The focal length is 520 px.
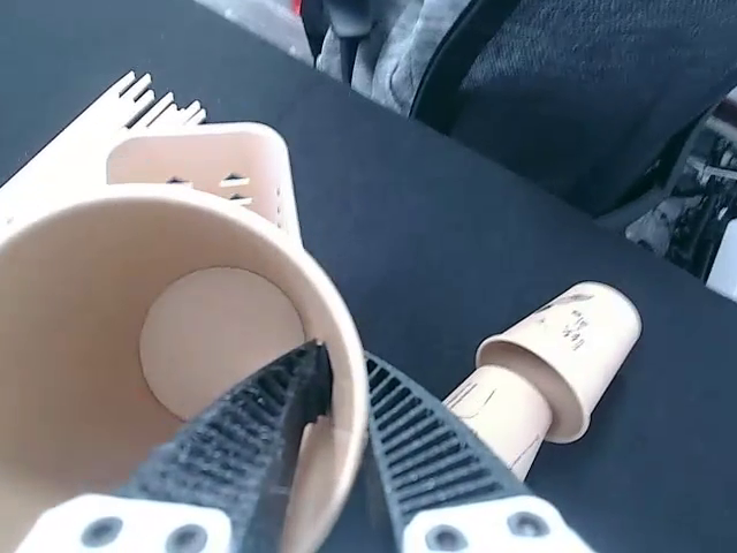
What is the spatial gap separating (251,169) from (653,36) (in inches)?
14.73

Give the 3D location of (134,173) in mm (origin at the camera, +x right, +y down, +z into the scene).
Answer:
(-101, -43, 232)

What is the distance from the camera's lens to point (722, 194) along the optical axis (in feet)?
3.556

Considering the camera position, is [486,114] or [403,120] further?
[486,114]

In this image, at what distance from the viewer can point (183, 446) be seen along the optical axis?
0.092 m

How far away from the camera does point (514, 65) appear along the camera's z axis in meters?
0.481

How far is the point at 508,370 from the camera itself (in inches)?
12.19

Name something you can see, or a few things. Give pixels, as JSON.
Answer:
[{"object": "tan paper cup", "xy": [207, 347]}]

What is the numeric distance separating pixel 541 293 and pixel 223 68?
0.308 metres

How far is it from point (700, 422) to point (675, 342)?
0.177 feet

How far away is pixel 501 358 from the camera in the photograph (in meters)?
0.321

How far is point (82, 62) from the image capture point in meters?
0.425

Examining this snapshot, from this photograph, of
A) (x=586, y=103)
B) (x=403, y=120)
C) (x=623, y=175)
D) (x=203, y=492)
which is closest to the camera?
(x=203, y=492)

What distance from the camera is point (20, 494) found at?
0.420 feet

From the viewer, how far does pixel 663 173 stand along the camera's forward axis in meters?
0.716

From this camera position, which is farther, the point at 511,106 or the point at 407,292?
the point at 511,106

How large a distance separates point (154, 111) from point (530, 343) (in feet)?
1.058

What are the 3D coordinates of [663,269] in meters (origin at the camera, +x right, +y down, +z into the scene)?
(0.221, -0.001, 0.385)
